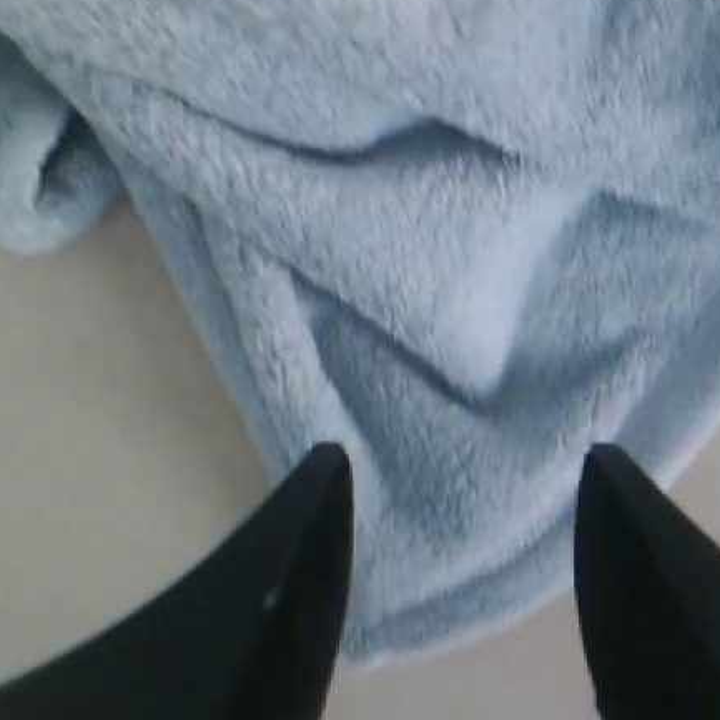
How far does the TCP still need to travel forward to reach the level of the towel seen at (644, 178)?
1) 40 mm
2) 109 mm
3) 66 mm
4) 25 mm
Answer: 2
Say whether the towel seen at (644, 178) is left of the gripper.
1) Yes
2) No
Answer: 2
